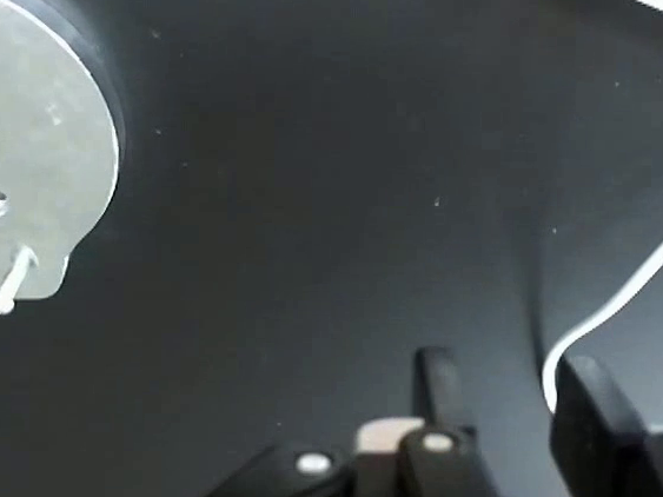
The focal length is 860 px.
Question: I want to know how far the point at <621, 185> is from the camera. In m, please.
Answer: It's 0.441 m away.

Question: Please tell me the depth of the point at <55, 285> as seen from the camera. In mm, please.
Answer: It's roughly 456 mm from the lens.

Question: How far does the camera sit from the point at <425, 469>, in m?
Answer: About 0.119 m from the camera.

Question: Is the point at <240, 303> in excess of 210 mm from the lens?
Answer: yes

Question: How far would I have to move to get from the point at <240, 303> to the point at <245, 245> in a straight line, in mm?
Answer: I get 38 mm.

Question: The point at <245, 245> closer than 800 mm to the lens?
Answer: yes

